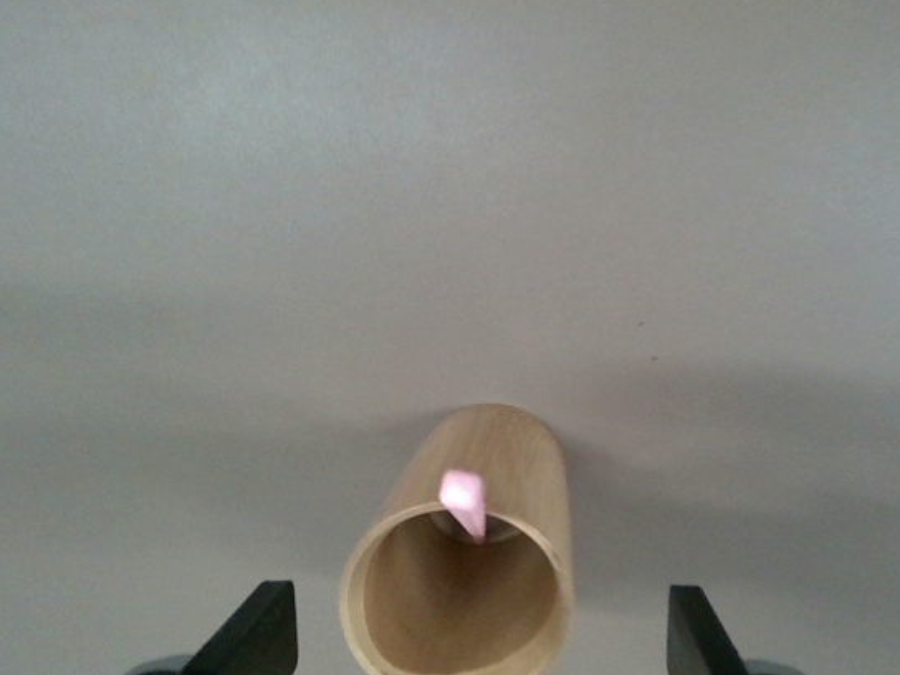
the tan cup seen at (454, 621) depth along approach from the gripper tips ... 9.7 cm.
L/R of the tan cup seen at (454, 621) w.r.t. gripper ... Left.
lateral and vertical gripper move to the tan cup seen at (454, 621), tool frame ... Left by 2.0 cm, down by 5.8 cm.
